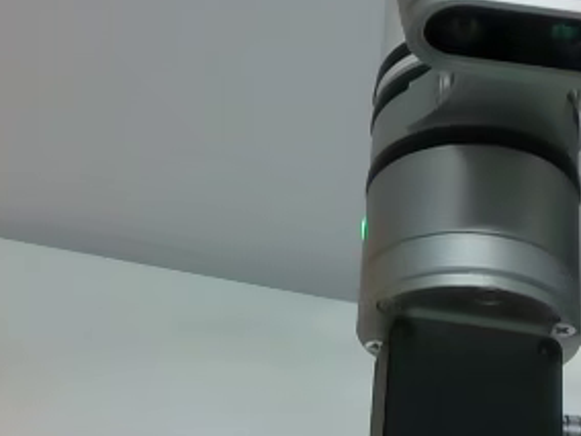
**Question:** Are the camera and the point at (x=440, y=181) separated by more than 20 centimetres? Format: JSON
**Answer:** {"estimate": true}

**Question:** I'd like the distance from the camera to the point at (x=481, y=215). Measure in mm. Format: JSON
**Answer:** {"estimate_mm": 298}

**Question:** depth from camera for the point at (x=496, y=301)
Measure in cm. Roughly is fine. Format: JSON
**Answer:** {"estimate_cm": 29}

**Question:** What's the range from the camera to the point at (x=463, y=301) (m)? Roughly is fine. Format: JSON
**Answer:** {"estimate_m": 0.29}

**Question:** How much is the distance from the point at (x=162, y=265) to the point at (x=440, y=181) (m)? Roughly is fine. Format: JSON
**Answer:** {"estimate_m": 0.56}

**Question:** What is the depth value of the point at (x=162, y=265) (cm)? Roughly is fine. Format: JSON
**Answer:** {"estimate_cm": 85}

